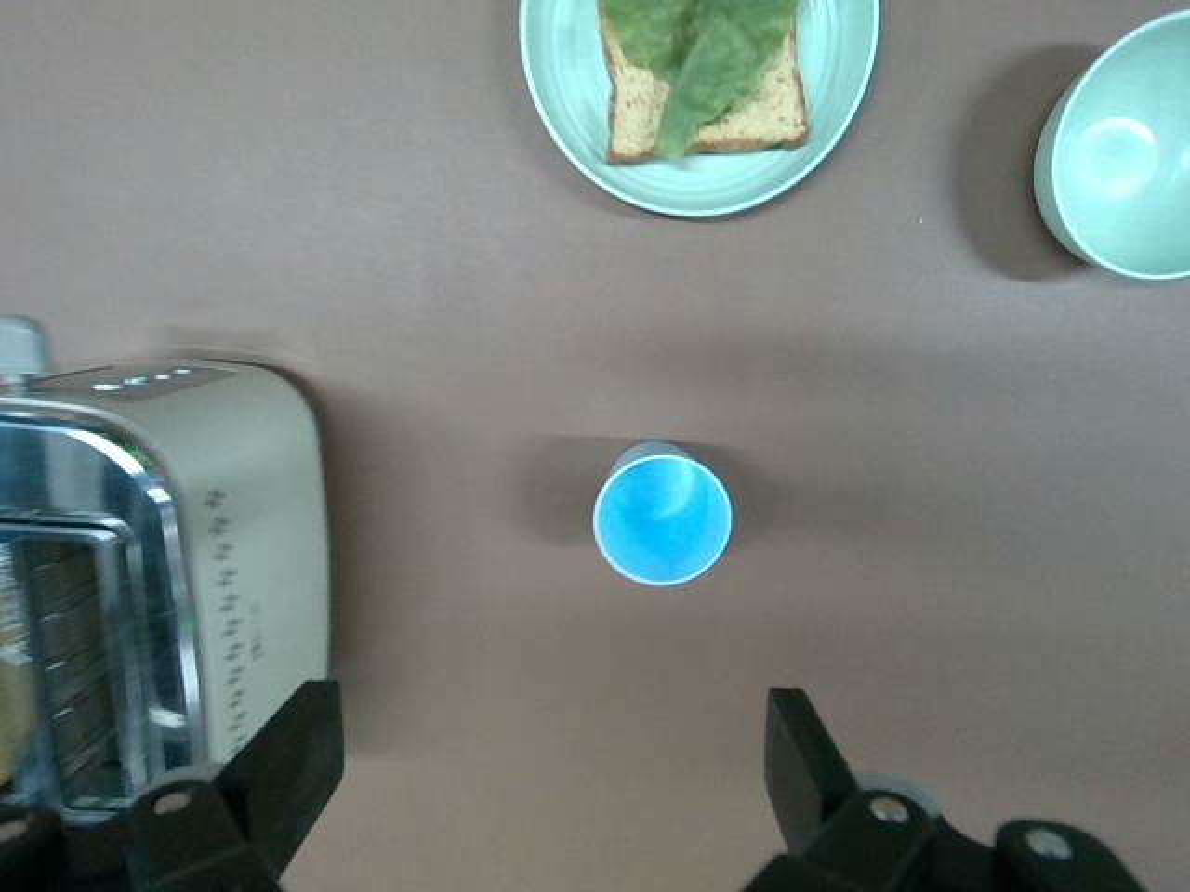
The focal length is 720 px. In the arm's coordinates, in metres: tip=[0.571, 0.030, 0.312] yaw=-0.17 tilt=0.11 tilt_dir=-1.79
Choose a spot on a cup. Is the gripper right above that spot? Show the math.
Cup: pixel (662, 506)
Spot straight below the gripper: (588, 452)
Error right in the image ≈ 0.050 m
Error up in the image ≈ -0.037 m
Image right, in the arm's axes = (cos(yaw), sin(yaw)) = (cos(-0.17), sin(-0.17)) = (0.986, -0.169)
Image up, in the arm's axes = (-sin(yaw), cos(yaw)) = (0.169, 0.986)
Move = error right · image right + error up · image up = 0.050 · (0.986, -0.169) + (-0.037) · (0.169, 0.986) = (0.043, -0.045) m
Target = tip + move = (0.571, 0.030) + (0.043, -0.045) = (0.614, -0.015) m
Length of the move = √(0.043² + (-0.045)²) = 0.062 m
Lined up (within 0.02 m)? 0.062 ≥ 0.02, so no
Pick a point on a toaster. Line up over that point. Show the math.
Toaster: pixel (168, 577)
Spot straight below the gripper: (588, 452)
Error right in the image ≈ -0.180 m
Error up in the image ≈ -0.018 m
Image right, in the arm's axes = (cos(yaw), sin(yaw)) = (cos(-0.17), sin(-0.17)) = (0.986, -0.169)
Image up, in the arm's axes = (-sin(yaw), cos(yaw)) = (0.169, 0.986)
Move = error right · image right + error up · image up = -0.180 · (0.986, -0.169) + (-0.018) · (0.169, 0.986) = (-0.181, 0.013) m
Target = tip + move = (0.571, 0.030) + (-0.181, 0.013) = (0.390, 0.043) m
Length of the move = √((-0.181)² + 0.013²) = 0.181 m
Lined up already (within 0.02 m)? 0.181 ≥ 0.02, so no
